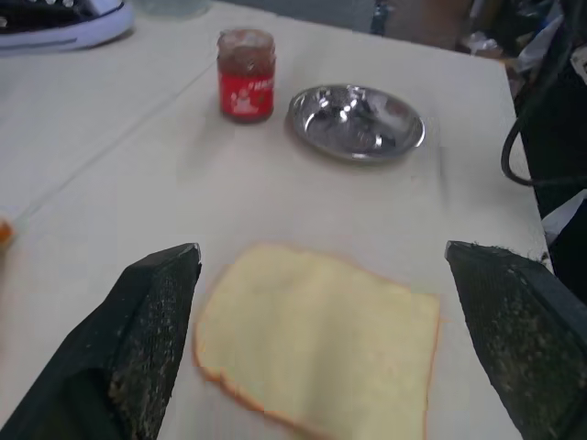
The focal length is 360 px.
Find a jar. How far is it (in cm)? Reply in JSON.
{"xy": [245, 49], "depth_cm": 32.7}
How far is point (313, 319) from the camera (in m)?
0.221
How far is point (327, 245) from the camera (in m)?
0.274
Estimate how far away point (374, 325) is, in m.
0.216
